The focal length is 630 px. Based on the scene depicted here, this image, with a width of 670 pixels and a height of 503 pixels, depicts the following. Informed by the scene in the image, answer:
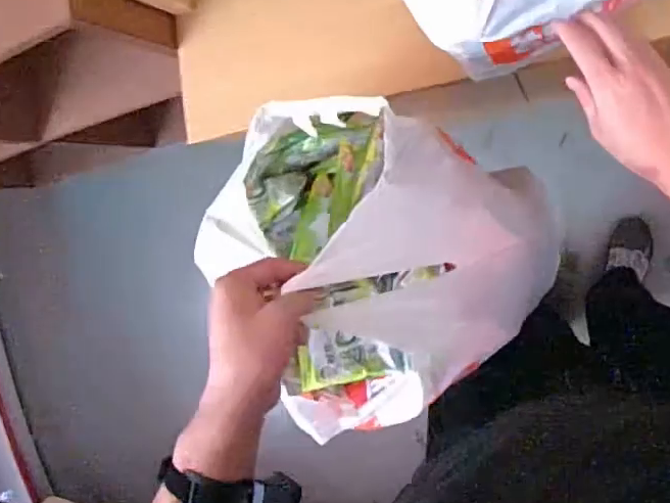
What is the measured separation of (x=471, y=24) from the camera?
1.668ft

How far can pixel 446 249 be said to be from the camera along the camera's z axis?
1.866 ft

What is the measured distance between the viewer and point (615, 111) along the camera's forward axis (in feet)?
1.401

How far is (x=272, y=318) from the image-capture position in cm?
47.3

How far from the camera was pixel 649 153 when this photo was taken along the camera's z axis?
41.9 centimetres

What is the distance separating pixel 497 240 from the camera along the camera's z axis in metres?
0.582

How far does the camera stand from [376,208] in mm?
564

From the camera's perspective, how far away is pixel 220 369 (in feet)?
1.485
